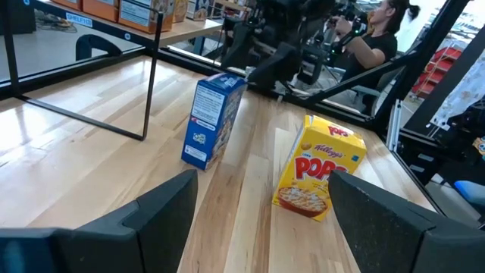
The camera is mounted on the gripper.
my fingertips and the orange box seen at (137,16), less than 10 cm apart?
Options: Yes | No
No

